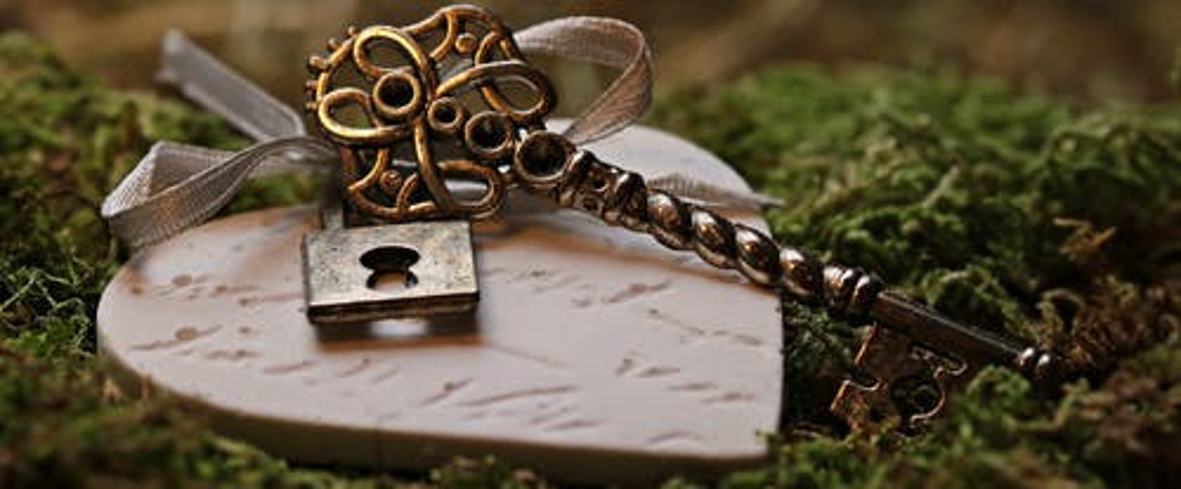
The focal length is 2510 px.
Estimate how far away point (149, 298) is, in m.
0.312
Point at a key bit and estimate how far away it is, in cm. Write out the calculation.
Pixel: (896, 383)
Edges: (830, 405), (971, 364)
Size in pixels = sqrt((971 - 830)^2 + (405 - 364)^2) = 147 px
Actual size: about 1.8 cm
Distance from the camera = focal length * actual size / size in pixels = 2510 * 1.8 / 147 = 30.7 cm
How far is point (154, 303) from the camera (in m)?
0.311
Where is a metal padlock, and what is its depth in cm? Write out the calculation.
Pixel: (386, 270)
Edges: (303, 270), (473, 268)
Size in pixels = sqrt((473 - 303)^2 + (270 - 268)^2) = 170 px
Actual size: about 2.1 cm
Distance from the camera = focal length * actual size / size in pixels = 2510 * 2.1 / 170 = 31.0 cm
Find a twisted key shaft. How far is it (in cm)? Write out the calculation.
Pixel: (752, 251)
Edges: (520, 157), (1054, 374)
Size in pixels = sqrt((1054 - 520)^2 + (374 - 157)^2) = 576 px
Actual size: about 7.3 cm
Distance from the camera = focal length * actual size / size in pixels = 2510 * 7.3 / 576 = 31.8 cm
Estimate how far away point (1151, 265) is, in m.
0.357
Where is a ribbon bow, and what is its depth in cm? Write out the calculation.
Pixel: (386, 121)
Edges: (107, 197), (650, 79)
Size in pixels = sqrt((650 - 107)^2 + (197 - 79)^2) = 556 px
Actual size: about 7.3 cm
Distance from the camera = focal length * actual size / size in pixels = 2510 * 7.3 / 556 = 33.0 cm
